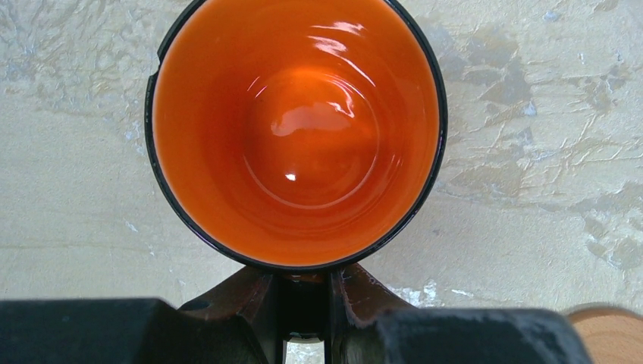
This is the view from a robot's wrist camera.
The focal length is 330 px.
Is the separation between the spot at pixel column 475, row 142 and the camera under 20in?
yes
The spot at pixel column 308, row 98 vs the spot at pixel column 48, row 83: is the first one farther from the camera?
no
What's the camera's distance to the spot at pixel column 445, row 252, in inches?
7.4in
